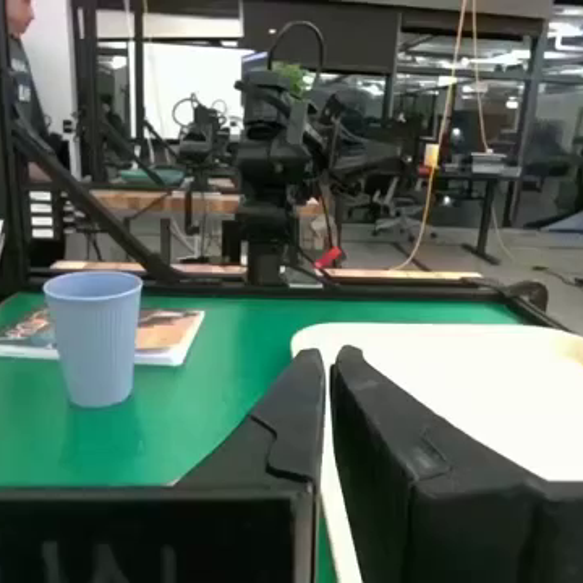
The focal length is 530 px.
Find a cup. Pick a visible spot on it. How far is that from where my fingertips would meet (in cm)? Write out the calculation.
Where the fingertips would meet: pixel (339, 378), depth ~ 10.9 cm
Cup: pixel (89, 297), depth ~ 47.8 cm
Ahead = object depth - fingertip depth = 47.8 - 10.9 = 36.9 cm
Right of the fingertips ~ -19.1 cm
Down from the fingertips ~ -1.1 cm
Straight-line distance = sqrt(ahead**2 + right**2 + down**2) = sqrt(36.9**2 + (-19.1)**2 + (-1.1)**2) = 41.6 cm
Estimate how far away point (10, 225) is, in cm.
73.8
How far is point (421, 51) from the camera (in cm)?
455.1
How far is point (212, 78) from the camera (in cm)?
475.9
